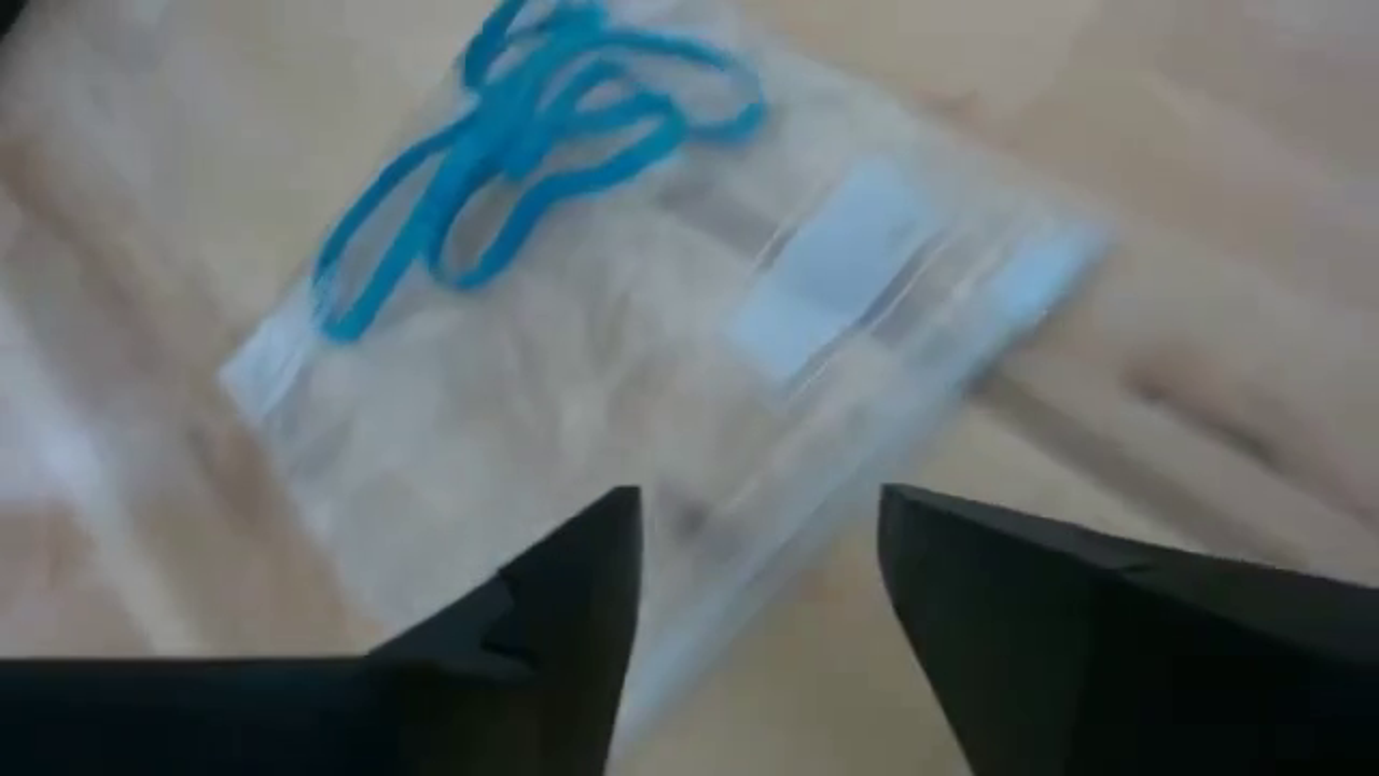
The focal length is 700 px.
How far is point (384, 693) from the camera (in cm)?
3.4
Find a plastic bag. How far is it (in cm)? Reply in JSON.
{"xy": [744, 320], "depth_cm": 14.9}
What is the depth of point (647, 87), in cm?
17.1
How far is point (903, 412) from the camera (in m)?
0.133
